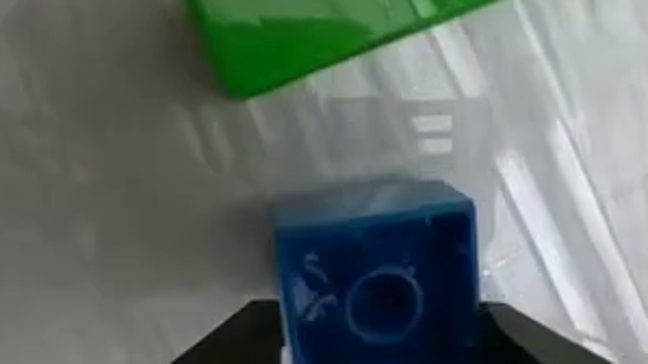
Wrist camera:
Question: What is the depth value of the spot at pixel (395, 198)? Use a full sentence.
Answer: The spot at pixel (395, 198) lies at roughly 11.8 centimeters from the camera.

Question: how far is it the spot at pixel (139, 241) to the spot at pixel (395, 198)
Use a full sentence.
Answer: Measured in 3D, the distance from the spot at pixel (139, 241) to the spot at pixel (395, 198) is 4.8 centimeters.

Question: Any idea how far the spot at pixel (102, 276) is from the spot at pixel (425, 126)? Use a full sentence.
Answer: The estimated distance from the spot at pixel (425, 126) to the spot at pixel (102, 276) is 6.6 centimeters.

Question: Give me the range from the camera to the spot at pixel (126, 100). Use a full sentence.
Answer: The z-distance from the camera to the spot at pixel (126, 100) is 12.3 centimeters.

